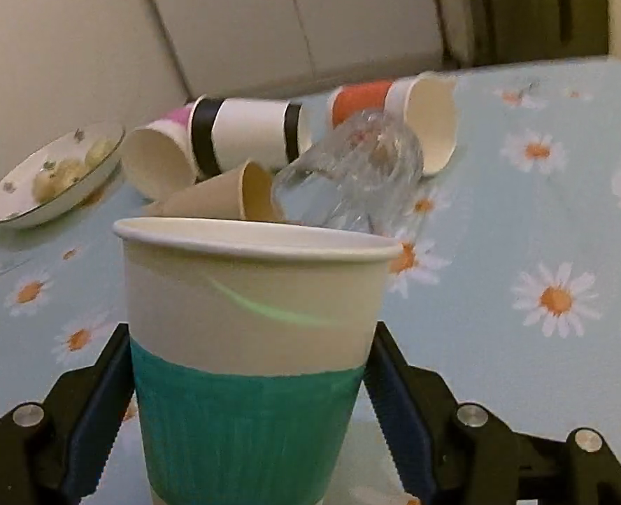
How far into the scene is the spot at (43, 240), counting from the camera? In centimeters, please. Round it. Number only.

38

what is distance of the spot at (217, 308) to the camera
In centimeters, please. Round it. Number only.

8

Point to the pale blue daisy-print tablecloth.

(568, 210)

Locate the teal ribbed sleeve and estimate the distance from the camera (centimeters).

(246, 385), 8cm

